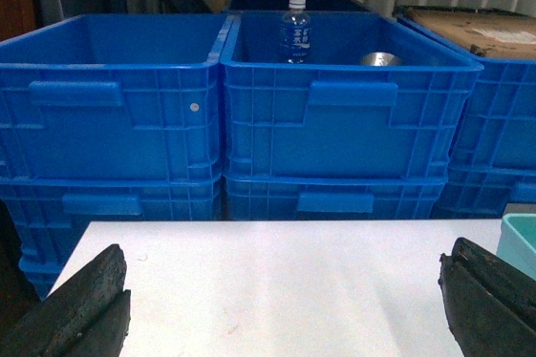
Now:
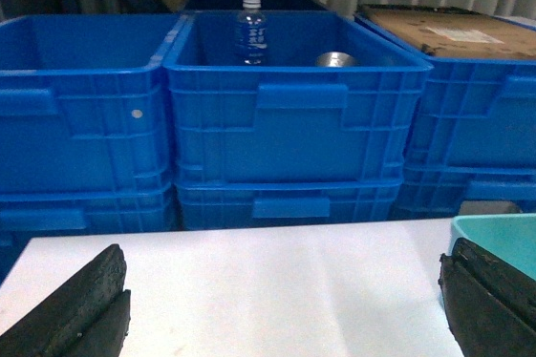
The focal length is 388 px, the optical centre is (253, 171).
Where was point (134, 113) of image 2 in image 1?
[191, 106]
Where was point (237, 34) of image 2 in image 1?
[282, 34]
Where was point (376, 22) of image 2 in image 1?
[421, 23]
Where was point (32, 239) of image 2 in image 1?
[91, 222]
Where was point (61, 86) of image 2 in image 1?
[127, 79]
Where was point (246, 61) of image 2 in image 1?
[290, 60]
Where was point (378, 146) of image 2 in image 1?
[424, 145]
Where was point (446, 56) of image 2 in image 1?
[497, 57]
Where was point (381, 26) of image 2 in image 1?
[426, 27]
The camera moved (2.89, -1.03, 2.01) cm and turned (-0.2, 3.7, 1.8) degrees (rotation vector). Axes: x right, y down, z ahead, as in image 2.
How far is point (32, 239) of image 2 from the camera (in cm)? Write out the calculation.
Match in image 1: (91, 222)
Lens distortion: small
Without the rotation = (91, 222) rotated by (0.2, -3.7, -1.8) degrees = (63, 228)
Disparity in x = 63 - 32 = 31 px
Pixels from centre = 63 - 253 = -190 px
Depth = (focal length × move right - pixels from centre × move ahead) / disparity = (388 × 2.89 - (-190) × 2.01) / 31 = (1121.32 - (-381.9)) / 31 = 1503.22 / 31 = 48.5 cm
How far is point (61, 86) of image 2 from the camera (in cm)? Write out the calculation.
Match in image 1: (127, 79)
Lens distortion: small
Without the rotation = (127, 79) rotated by (0.2, -3.7, -1.8) degrees = (96, 80)
Disparity in x = 96 - 61 = 35 px
Pixels from centre = 96 - 253 = -157 px
Depth = (focal length × move right - pixels from centre × move ahead) / disparity = (388 × 2.89 - (-157) × 2.01) / 35 = (1121.32 - (-315.57)) / 35 = 1436.89 / 35 = 41.1 cm
